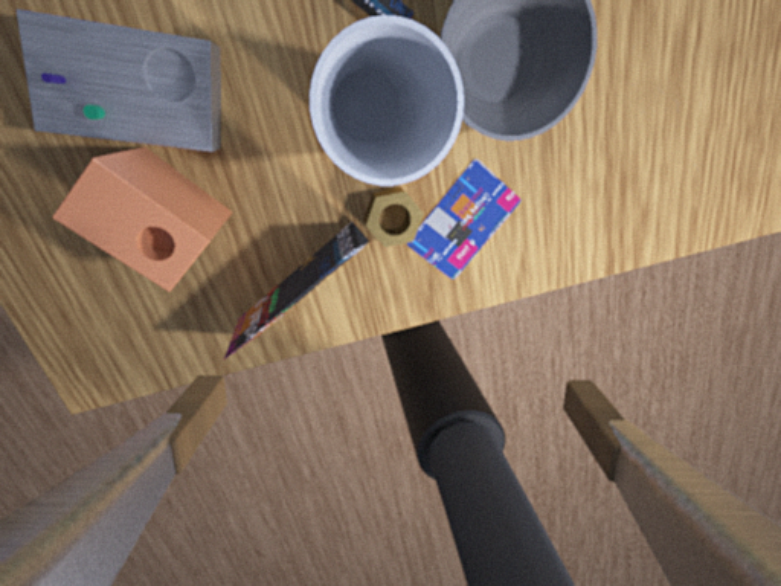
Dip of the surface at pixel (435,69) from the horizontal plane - 83°
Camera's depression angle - 66°
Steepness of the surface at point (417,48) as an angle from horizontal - 83°
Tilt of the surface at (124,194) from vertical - 89°
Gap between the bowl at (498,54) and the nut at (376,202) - 6.1 centimeters
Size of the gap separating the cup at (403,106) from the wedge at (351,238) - 4.8 centimeters
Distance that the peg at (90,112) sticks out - 0.9 centimeters
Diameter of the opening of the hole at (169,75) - 2.9 centimeters
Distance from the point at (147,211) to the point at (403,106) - 17.8 centimeters
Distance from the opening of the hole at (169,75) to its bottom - 0.5 centimeters
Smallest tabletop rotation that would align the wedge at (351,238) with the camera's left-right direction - 39°
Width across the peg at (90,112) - 0.8 centimeters
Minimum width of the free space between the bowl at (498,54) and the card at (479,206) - 3.0 centimeters
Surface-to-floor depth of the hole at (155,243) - 1.7 centimeters
